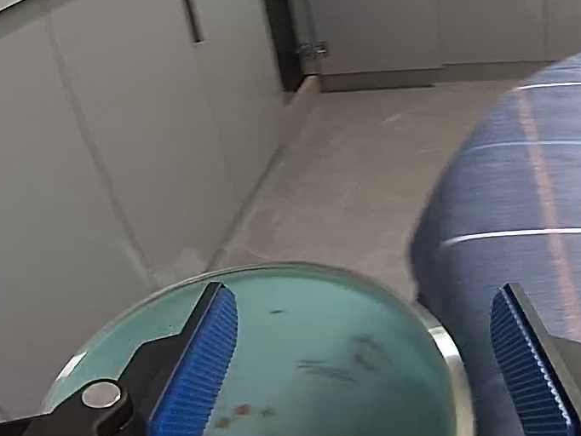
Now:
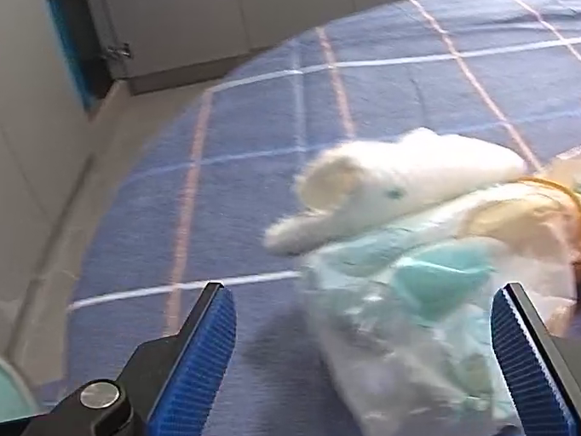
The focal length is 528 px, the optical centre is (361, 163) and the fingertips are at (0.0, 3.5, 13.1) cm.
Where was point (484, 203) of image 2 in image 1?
out of view
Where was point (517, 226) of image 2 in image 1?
out of view
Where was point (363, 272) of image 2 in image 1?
out of view
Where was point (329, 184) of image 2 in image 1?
out of view
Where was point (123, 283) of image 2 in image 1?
[503, 224]
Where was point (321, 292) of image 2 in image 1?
out of view
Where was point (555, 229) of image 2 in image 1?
out of view
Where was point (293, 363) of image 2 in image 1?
out of view
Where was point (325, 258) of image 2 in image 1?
out of view
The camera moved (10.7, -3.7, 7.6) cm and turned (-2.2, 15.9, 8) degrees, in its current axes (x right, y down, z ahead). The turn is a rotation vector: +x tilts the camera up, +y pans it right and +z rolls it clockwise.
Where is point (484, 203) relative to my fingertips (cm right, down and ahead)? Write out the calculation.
In image 1: out of view, so can't triangulate
Depth: about 15.3 cm
Right of the camera = (x - centre x) * depth / focal length = (484 - 361) * 15.3 / 528 = 3.6 cm
Down from the camera = (y - centre y) * depth / focal length = (203 - 163) * 15.3 / 528 = 1.2 cm
From the fingertips = (right, down, depth) - fingertips = (3.6, 1.2, 15.3) - (0.0, 3.5, 13.1) = (3.6, -2.3, 2.2) cm
If I closed now, would that point be between the fingertips? no
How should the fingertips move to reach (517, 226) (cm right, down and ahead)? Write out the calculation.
In image 1: out of view, so can't triangulate
Depth: about 15.1 cm
Right of the camera: about 4.6 cm
Down from the camera: about 1.9 cm
From the fingertips = (right, down, depth) - fingertips = (4.6, 1.9, 15.1) - (0.0, 3.5, 13.1) = (4.6, -1.6, 2.0) cm
If I closed now, would that point be between the fingertips? no
